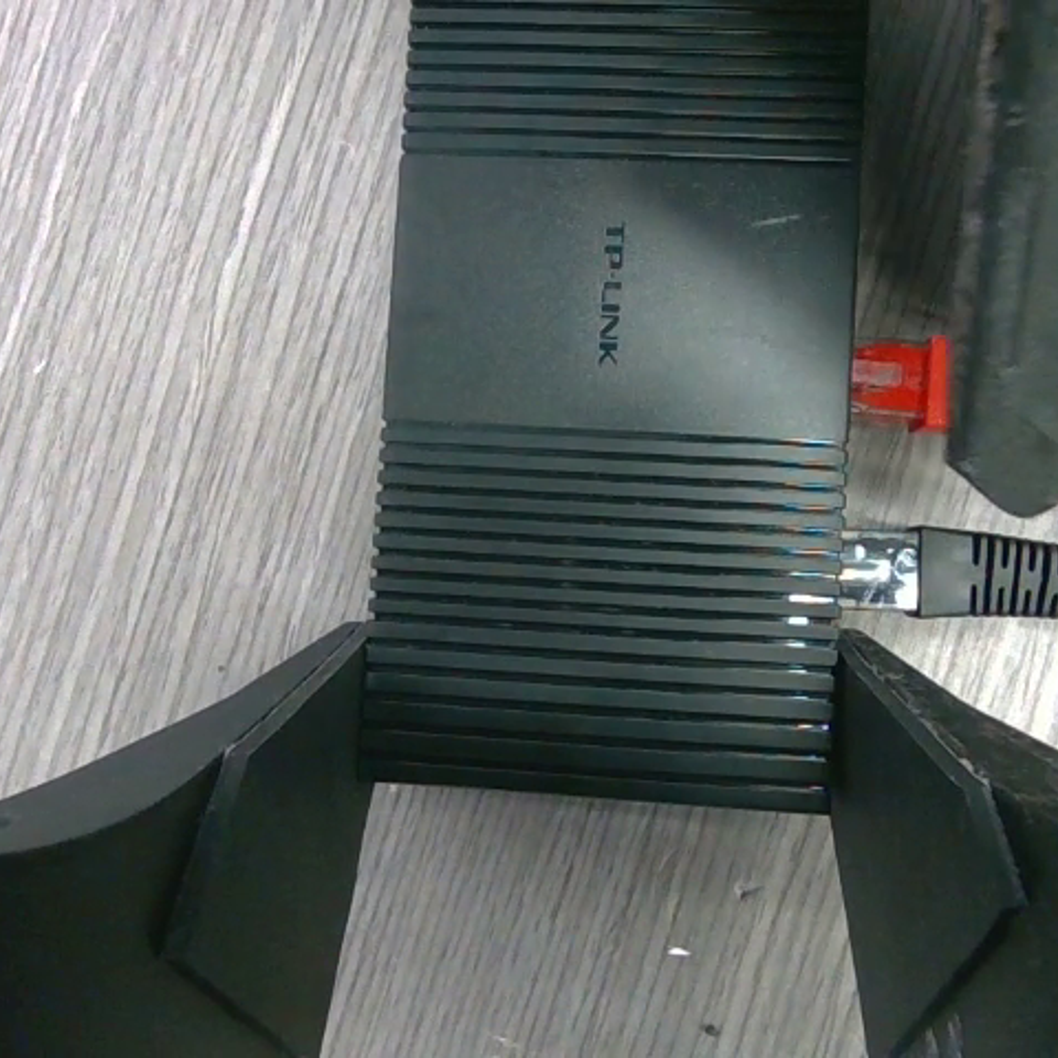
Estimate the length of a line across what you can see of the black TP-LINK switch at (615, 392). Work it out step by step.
True size ≈ 6.3 cm
Edges: (386, 377), (846, 408)
Apparent size = sqrt((846 - 386)^2 + (408 - 377)^2) = 461 px
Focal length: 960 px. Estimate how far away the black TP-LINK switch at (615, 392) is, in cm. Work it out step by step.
Depth = focal length * true size / apparent size = 960 * 6.3 / 461 = 13.1 cm
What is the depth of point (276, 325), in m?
0.162
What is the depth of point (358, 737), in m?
0.132
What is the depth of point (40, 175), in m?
0.166
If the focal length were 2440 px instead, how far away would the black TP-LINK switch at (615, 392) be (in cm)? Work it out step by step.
Depth = focal length * true size / apparent size = 2440 * 6.3 / 461 = 33.3 cm
